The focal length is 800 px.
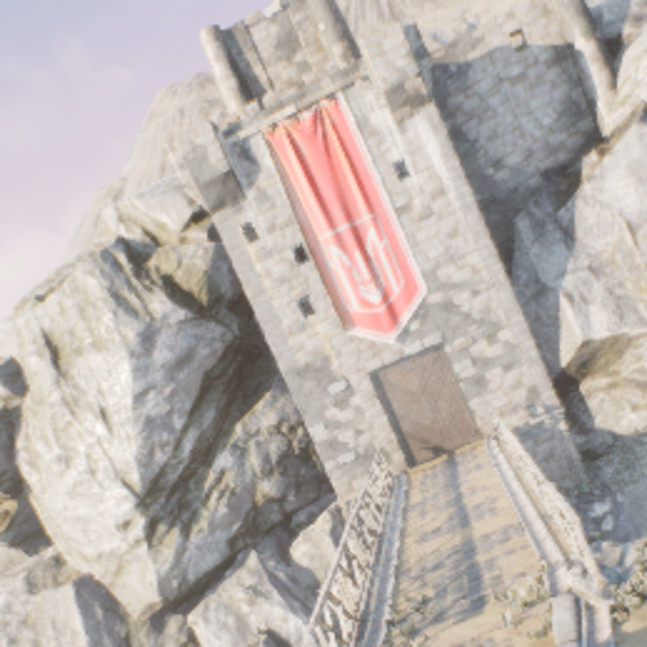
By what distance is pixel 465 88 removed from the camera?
3296cm

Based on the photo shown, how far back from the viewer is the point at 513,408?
1165 inches

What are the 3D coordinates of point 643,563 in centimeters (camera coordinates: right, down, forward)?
(473, 359, 1138)

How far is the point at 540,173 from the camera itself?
107 feet

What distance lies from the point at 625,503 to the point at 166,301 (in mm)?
18817

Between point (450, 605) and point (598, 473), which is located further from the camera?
point (598, 473)

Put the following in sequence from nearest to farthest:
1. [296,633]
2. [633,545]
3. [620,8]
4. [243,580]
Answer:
[633,545], [296,633], [243,580], [620,8]

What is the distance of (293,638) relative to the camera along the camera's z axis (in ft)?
93.4

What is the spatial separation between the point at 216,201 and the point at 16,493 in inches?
652

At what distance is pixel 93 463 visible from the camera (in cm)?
3177

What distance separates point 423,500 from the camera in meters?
23.3

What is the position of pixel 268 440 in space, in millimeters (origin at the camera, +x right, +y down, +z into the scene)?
(-2236, 4929, 31940)

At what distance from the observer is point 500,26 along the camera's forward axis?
32.8 meters

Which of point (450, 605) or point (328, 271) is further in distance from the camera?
point (328, 271)

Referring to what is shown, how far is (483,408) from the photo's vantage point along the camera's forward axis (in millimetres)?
29724

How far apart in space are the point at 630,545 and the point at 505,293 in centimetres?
1818

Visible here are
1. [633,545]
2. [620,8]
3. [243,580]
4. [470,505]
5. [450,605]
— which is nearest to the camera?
[633,545]

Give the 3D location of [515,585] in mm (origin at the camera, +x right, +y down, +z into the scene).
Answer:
(3150, 4345, 12566)

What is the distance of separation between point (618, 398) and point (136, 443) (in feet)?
59.6

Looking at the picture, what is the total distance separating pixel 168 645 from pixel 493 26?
2731 cm

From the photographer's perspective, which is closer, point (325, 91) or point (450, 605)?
point (450, 605)

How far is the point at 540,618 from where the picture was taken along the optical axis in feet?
37.3

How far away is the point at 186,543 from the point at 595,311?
17741mm
